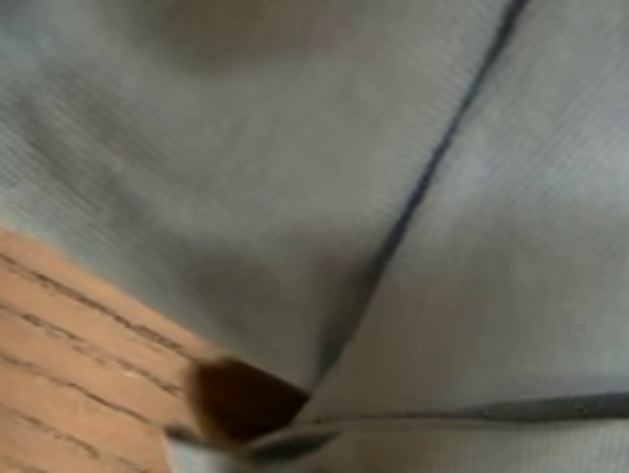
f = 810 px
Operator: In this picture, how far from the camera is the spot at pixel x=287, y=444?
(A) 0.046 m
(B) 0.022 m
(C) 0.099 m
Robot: C
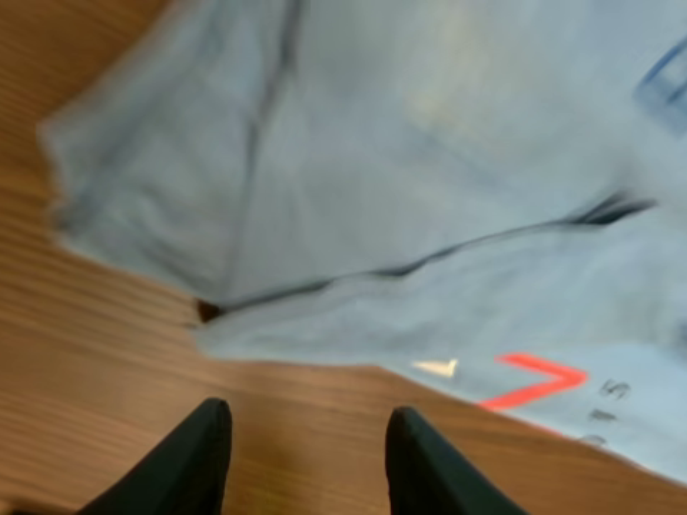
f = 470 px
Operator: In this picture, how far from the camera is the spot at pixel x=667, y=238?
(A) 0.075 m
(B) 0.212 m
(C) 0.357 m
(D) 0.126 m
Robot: B
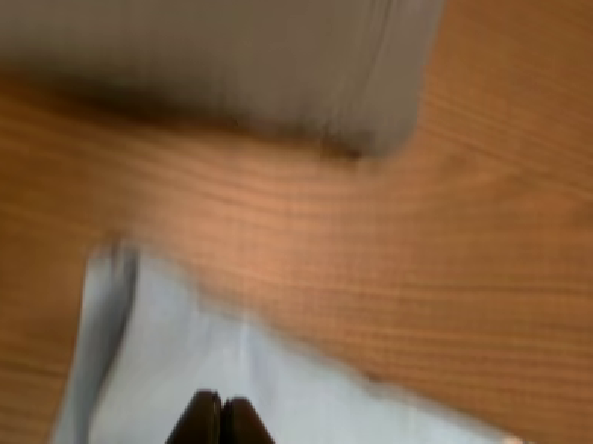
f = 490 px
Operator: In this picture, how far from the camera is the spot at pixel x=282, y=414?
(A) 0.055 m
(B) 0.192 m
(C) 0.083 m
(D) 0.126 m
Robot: B
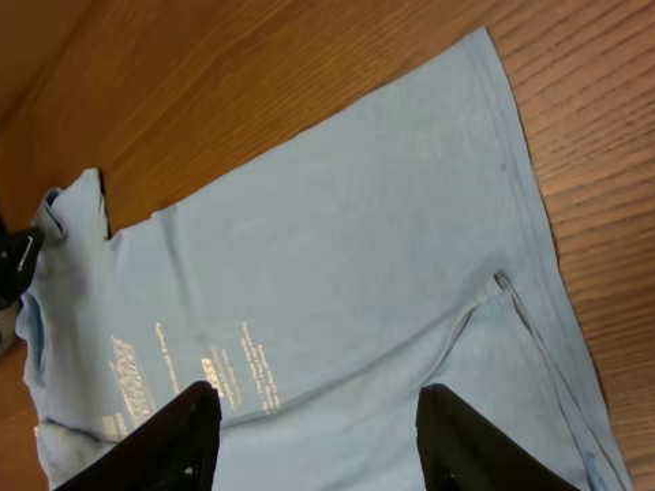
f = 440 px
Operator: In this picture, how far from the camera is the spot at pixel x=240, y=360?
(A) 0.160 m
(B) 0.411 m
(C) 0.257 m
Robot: B
